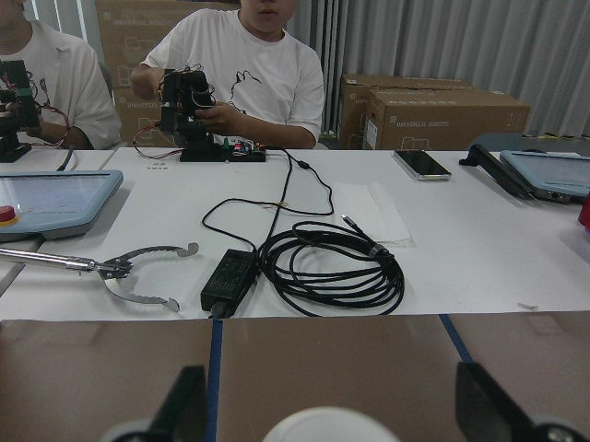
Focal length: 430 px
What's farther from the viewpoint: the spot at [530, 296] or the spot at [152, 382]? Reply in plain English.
Of the spot at [530, 296] and the spot at [152, 382], the one sitting further away is the spot at [530, 296].

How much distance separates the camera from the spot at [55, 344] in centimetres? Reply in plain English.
From the lens, the spot at [55, 344] is about 40.1 centimetres away.

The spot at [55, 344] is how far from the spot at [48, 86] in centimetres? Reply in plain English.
Going straight from the spot at [48, 86] to the spot at [55, 344] covers 109.7 centimetres.

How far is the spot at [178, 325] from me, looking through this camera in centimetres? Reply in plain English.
The spot at [178, 325] has a depth from the camera of 43.0 centimetres.

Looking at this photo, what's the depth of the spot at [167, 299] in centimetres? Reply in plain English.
From the lens, the spot at [167, 299] is about 57.1 centimetres away.

